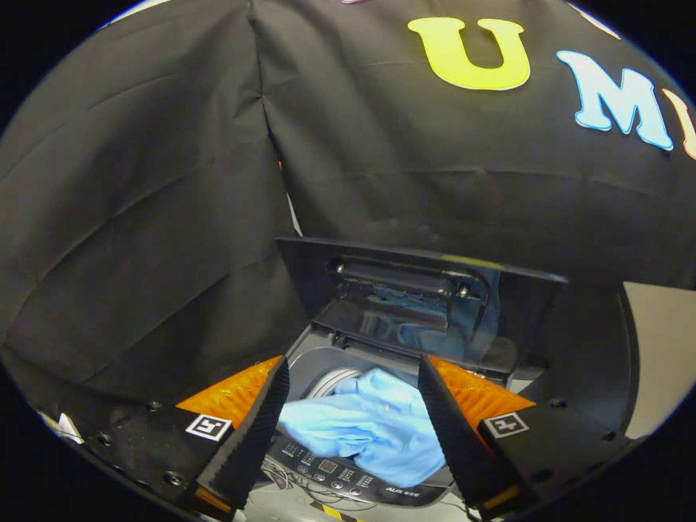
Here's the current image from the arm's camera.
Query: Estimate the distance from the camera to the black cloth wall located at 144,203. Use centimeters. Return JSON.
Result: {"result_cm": 42.6}
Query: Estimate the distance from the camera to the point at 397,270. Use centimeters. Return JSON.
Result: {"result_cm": 31.4}
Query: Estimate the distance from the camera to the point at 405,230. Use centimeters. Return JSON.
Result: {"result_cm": 67.2}
